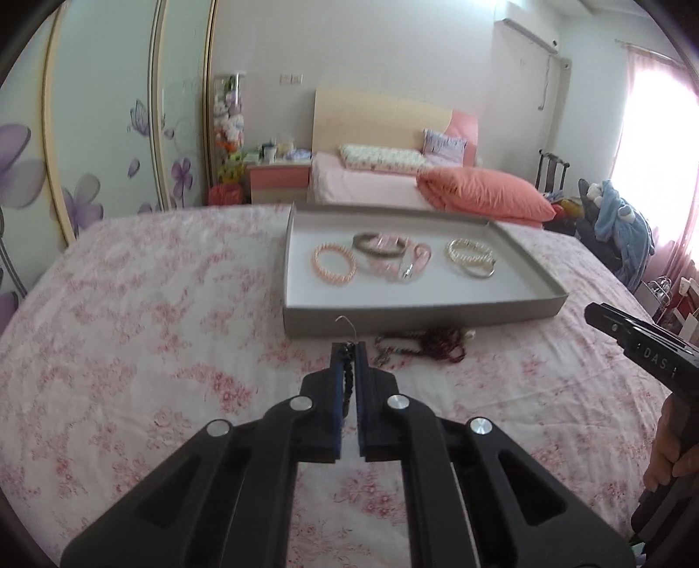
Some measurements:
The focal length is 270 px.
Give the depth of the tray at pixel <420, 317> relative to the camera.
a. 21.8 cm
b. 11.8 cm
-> a. 21.8 cm
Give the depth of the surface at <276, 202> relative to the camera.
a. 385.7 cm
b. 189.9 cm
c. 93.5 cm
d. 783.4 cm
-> b. 189.9 cm
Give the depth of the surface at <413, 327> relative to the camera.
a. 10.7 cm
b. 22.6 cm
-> b. 22.6 cm
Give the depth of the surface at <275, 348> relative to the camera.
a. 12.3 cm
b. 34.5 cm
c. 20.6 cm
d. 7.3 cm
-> c. 20.6 cm
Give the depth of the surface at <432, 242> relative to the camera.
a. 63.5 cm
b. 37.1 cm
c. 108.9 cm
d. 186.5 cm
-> b. 37.1 cm
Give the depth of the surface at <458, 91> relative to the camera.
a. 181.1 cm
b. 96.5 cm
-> a. 181.1 cm
